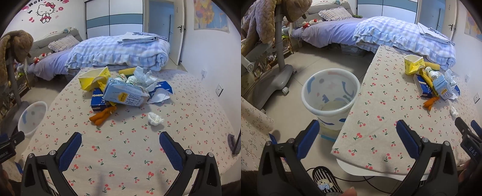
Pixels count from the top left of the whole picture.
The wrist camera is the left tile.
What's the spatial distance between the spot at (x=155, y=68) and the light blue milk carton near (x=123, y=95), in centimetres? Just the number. 31.8
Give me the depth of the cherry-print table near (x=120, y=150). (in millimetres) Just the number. 182
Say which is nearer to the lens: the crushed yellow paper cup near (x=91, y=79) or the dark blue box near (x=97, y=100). dark blue box
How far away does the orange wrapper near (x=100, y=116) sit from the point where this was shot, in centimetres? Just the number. 22.9
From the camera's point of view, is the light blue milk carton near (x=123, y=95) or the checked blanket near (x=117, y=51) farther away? checked blanket
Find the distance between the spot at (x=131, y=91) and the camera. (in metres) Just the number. 0.229
